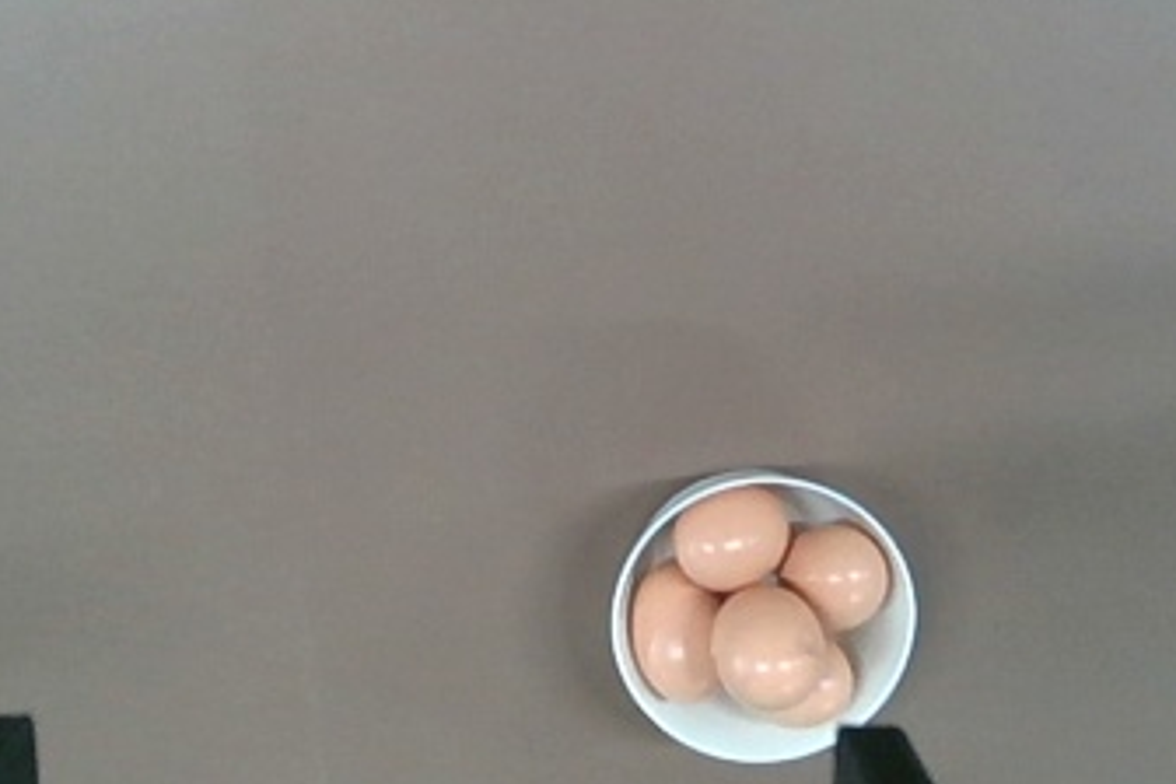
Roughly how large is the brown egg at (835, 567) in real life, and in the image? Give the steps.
Real size ≈ 3.9 cm
Opposite edges: (804, 534), (875, 611)
Size in pixels = √((875 - 804)² + (611 - 534)²) = 105 px
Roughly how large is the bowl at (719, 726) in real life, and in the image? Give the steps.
Real size ≈ 11.9 cm
Opposite edges: (614, 616), (915, 616)
Size in pixels = 915 - 614 = 301 px
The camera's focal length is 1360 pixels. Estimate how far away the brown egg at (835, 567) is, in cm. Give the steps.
Distance from the camera = focal length · real size / size in pixels = 1360 · 3.9 / 105 = 50.5 cm
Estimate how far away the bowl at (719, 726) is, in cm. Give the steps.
Distance from the camera = focal length · real size / size in pixels = 1360 · 11.9 / 301 = 53.8 cm
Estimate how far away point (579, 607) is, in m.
0.57
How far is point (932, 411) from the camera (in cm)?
55.8
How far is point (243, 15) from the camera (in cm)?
53.1
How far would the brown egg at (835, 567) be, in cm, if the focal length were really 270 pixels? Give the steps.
Distance from the camera = focal length · real size / size in pixels = 270 · 3.9 / 105 = 10.0 cm
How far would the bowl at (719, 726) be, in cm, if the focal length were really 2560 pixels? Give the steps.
Distance from the camera = focal length · real size / size in pixels = 2560 · 11.9 / 301 = 101.2 cm
